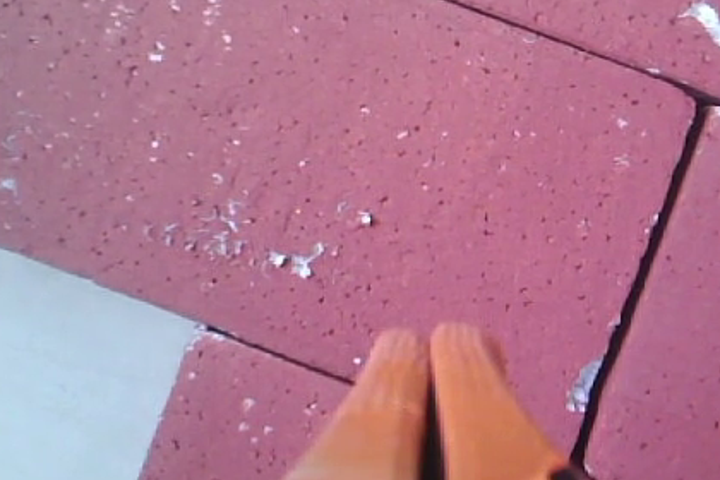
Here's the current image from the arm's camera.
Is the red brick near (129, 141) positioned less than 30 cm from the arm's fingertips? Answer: yep
